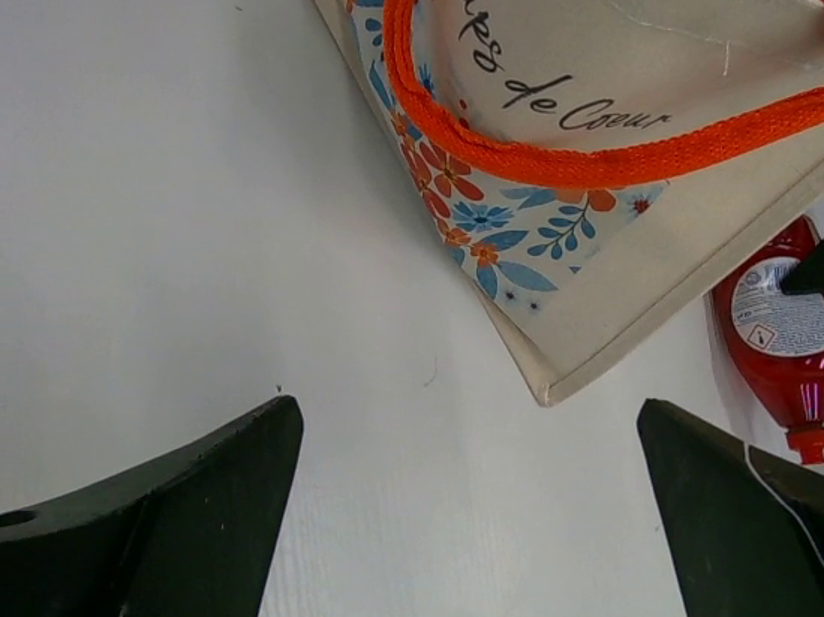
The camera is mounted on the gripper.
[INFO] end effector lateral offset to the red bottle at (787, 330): right by 24.9 centimetres
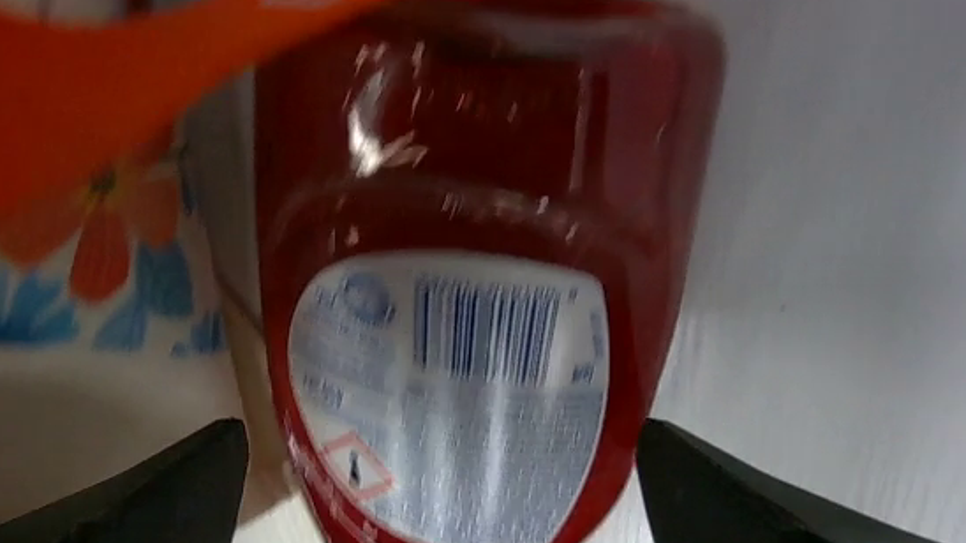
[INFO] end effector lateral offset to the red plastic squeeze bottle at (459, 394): right by 0.4 centimetres
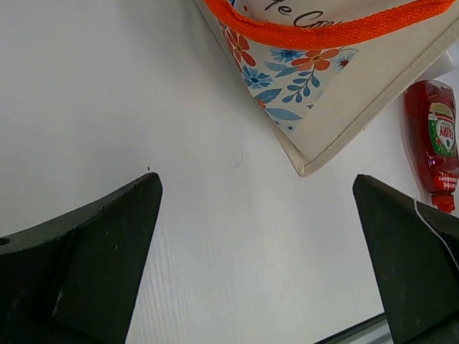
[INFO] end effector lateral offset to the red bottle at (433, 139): right by 25.5 centimetres
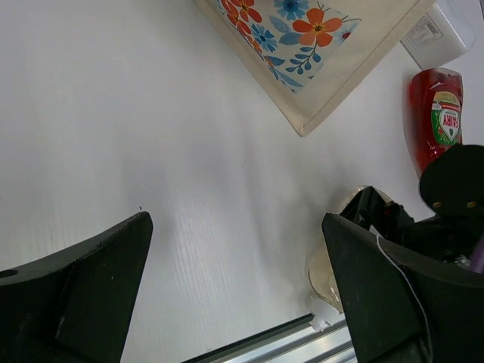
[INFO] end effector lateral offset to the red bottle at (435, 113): right by 29.7 centimetres
